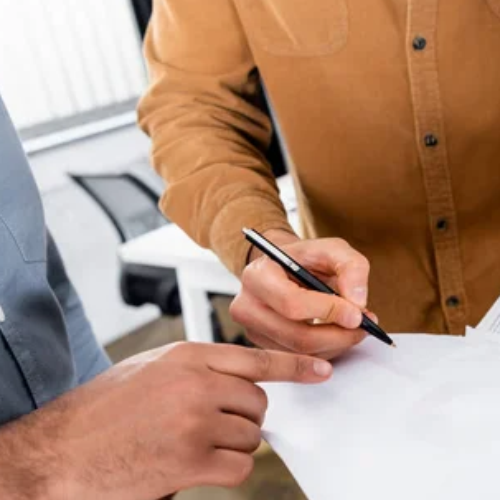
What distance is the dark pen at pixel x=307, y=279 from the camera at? I'd estimate 62 cm.
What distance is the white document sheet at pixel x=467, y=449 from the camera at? I'd estimate 51 cm.
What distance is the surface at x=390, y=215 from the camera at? I'd estimate 87 cm.
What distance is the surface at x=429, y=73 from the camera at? I'd estimate 79 cm.
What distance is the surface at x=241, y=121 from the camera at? I'd estimate 87 cm.
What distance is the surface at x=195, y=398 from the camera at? I'd estimate 54 cm.
